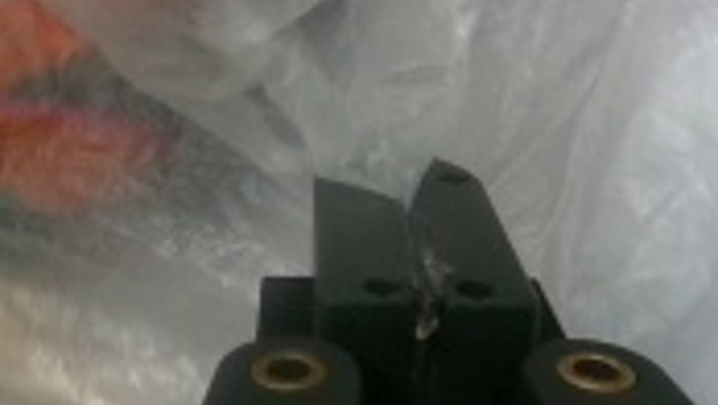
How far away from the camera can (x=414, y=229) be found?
0.093 metres

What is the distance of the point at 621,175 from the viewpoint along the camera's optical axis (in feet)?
0.490

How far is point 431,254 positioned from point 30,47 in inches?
4.48

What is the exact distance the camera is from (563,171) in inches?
5.95

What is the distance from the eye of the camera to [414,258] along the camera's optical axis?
88 millimetres

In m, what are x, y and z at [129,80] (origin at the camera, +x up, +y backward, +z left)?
(0.023, -0.163, 0.042)

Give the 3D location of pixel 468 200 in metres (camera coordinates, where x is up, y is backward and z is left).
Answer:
(0.000, -0.098, -0.012)

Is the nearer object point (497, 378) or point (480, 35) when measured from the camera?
point (497, 378)

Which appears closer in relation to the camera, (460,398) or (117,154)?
(460,398)

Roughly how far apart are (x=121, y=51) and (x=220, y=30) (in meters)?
0.019

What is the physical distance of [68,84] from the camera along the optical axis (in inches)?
6.61

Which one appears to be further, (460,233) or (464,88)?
(464,88)

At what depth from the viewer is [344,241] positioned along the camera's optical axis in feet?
0.297

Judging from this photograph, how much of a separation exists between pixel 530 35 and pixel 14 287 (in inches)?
4.10

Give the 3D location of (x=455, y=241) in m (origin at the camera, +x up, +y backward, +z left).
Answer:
(-0.004, -0.089, -0.009)

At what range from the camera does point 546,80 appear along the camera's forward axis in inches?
6.21

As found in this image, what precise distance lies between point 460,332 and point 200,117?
9.3 centimetres

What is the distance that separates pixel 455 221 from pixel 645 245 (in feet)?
0.201

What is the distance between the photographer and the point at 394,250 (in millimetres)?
89

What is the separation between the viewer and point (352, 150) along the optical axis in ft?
0.485

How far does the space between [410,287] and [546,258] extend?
69 mm
